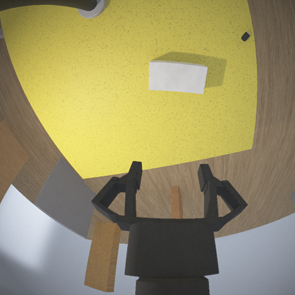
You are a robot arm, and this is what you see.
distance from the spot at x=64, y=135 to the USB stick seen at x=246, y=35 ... 79.1 centimeters
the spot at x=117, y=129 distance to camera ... 55.2 centimeters
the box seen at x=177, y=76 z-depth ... 35.3 centimeters
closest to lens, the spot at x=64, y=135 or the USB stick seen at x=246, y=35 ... The USB stick seen at x=246, y=35
